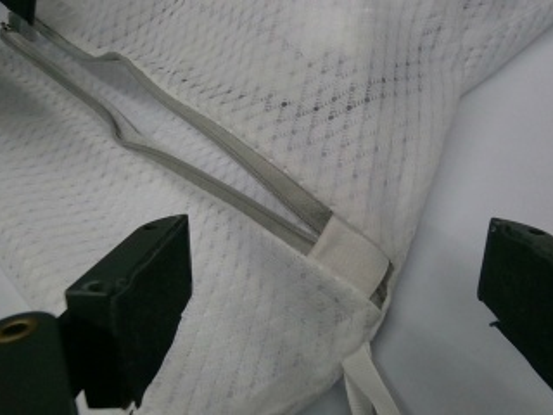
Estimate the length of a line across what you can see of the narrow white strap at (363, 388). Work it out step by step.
Real size ≈ 1.1 cm
Edges: (348, 395), (381, 380)
Size in the image = sqrt((381 - 348)^2 + (395 - 380)^2) = 36 px
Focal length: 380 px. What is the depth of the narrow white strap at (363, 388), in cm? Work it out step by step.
Distance = focal length * real size / size in the image = 380 * 1.1 / 36 = 11.6 cm
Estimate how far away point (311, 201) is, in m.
0.147
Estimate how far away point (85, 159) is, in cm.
18.5
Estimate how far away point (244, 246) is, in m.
0.146
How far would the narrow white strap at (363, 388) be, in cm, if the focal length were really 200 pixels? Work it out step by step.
Distance = focal length * real size / size in the image = 200 * 1.1 / 36 = 6.1 cm
